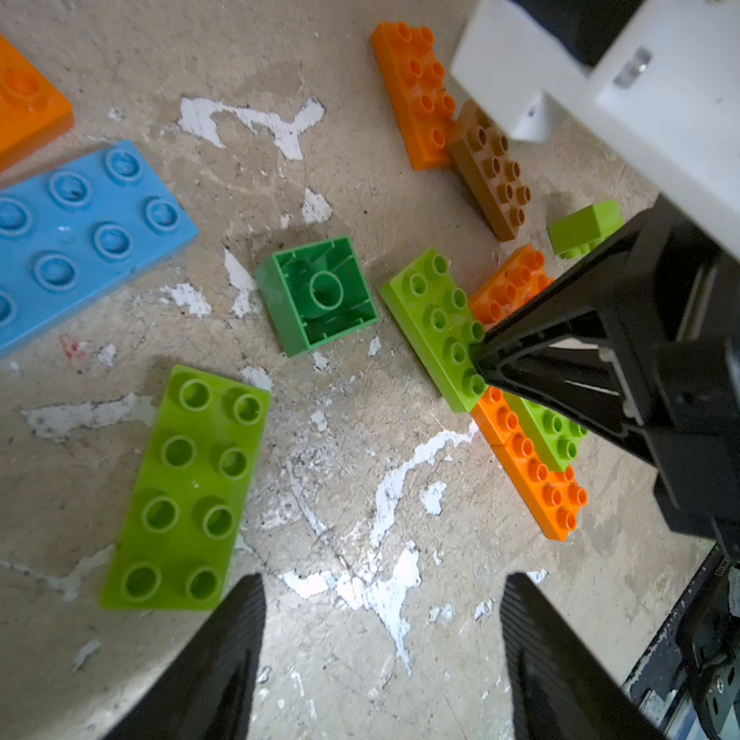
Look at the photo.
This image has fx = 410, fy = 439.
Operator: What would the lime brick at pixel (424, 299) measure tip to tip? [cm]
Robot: 6.1 centimetres
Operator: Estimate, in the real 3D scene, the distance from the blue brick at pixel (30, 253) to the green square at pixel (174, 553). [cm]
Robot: 8.4 centimetres
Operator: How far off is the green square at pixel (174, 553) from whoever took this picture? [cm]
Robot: 11.7 centimetres
